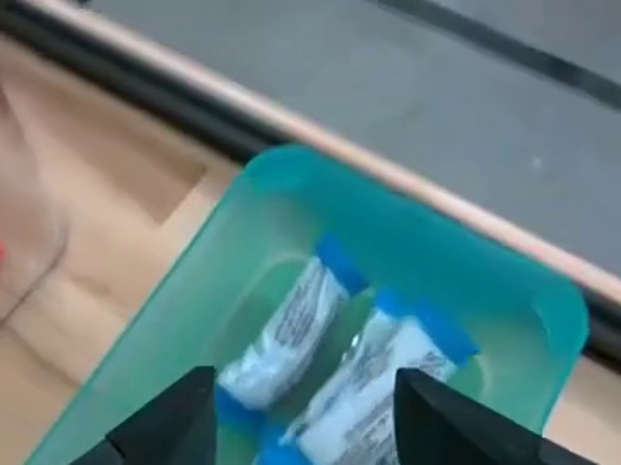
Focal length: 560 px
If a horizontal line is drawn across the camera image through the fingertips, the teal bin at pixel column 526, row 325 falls above it.
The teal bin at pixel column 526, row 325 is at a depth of 7.8 in.
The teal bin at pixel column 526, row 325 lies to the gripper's right.
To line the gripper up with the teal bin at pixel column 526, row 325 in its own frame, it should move 3.2 in right and 0.8 in down.
